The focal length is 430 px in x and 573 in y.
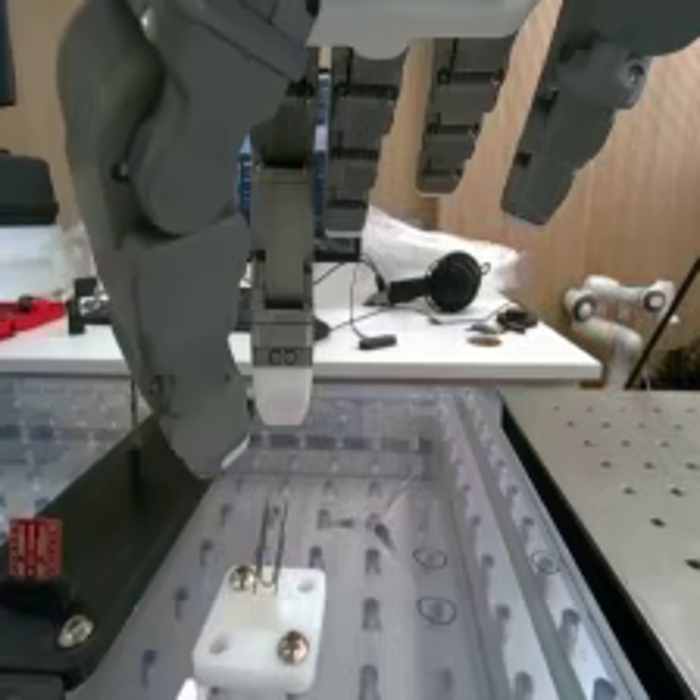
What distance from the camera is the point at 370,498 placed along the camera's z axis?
0.226 meters

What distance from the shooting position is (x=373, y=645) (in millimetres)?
150

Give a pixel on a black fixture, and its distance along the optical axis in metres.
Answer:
(132,507), 0.204 metres

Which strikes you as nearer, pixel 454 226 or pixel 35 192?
pixel 35 192

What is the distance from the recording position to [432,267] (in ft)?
3.056

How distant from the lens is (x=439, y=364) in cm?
63.7

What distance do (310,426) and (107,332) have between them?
0.663 meters

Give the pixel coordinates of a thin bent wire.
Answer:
[276,548]

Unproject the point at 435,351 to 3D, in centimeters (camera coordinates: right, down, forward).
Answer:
(13.0, 0.4, 68.5)

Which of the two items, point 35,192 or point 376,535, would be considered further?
point 35,192

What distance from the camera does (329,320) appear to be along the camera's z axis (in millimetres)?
864

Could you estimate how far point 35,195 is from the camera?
3.805 feet

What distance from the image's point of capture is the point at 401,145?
8.119 feet

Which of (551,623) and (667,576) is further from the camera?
(667,576)

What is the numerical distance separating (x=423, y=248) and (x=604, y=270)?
6.292 feet

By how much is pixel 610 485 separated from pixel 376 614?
154mm

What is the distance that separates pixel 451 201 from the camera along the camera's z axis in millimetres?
2362

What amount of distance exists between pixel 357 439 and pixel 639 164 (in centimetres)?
273.3

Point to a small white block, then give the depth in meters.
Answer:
[270, 632], 0.145 meters

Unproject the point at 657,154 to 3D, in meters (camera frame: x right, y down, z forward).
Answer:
(1.681, -0.810, 2.352)
